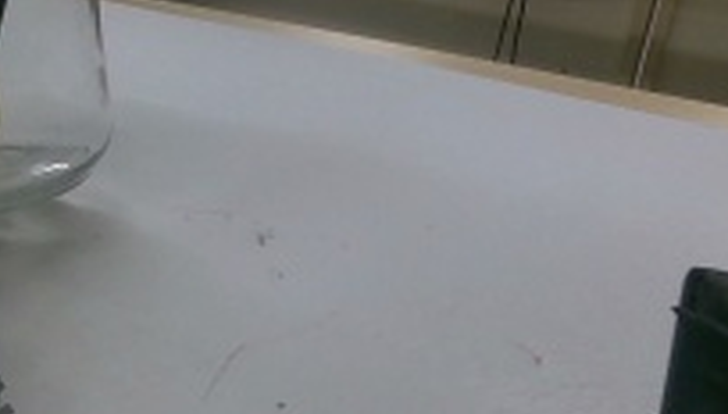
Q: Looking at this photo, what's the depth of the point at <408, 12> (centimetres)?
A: I'd estimate 161 centimetres.
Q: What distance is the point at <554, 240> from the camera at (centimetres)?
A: Estimated at 30 centimetres.
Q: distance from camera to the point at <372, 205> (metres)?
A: About 0.31 metres from the camera.
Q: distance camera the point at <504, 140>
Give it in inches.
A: It's about 15 inches away.
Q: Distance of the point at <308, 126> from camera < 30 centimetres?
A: no
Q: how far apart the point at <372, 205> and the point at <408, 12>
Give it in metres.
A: ~1.36 metres
